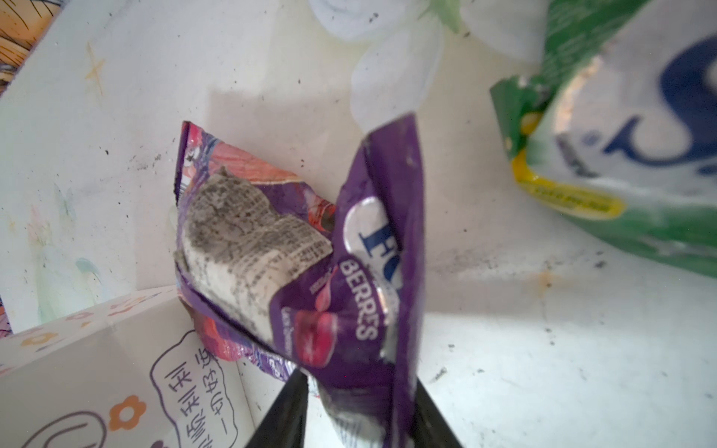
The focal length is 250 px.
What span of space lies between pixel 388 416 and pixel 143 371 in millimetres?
132

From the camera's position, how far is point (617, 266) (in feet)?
0.269

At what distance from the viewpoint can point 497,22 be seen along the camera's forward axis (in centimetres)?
8.4

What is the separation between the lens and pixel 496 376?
0.342ft

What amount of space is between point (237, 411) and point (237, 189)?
15.2cm

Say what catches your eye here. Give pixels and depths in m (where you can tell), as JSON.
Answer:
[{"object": "green packet", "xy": [621, 154], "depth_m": 0.047}, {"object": "purple packet", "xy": [350, 271]}]

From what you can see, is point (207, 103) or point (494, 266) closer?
point (494, 266)

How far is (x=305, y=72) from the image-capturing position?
0.117 meters

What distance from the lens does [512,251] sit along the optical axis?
9.4cm

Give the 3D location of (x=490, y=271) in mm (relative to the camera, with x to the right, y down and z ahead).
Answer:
(54, 13, 98)

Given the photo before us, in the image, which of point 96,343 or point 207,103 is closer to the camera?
point 96,343

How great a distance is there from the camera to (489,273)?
98 mm

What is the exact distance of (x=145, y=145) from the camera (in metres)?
0.181

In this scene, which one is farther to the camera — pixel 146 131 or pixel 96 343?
pixel 146 131

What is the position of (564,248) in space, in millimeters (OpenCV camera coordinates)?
(74, 4, 87)

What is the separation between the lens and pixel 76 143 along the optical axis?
0.225 meters

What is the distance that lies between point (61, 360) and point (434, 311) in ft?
0.535

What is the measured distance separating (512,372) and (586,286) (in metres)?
0.042
